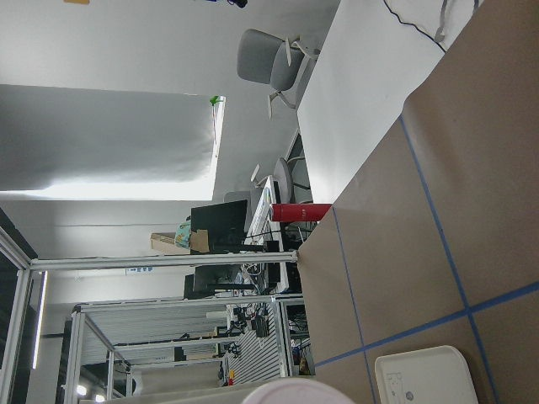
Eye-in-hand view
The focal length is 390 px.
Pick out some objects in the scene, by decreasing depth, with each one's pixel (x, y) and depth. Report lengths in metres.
1. gray office chair: [263, 57], 2.613 m
2. black computer monitor: [224, 222], 2.230 m
3. aluminum frame: [279, 306], 1.955 m
4. aluminum frame: [72, 376], 1.658 m
5. red cylinder: [279, 212], 1.359 m
6. aluminum frame: [40, 265], 1.251 m
7. aluminum frame: [9, 248], 1.118 m
8. white plastic tray: [440, 374], 0.677 m

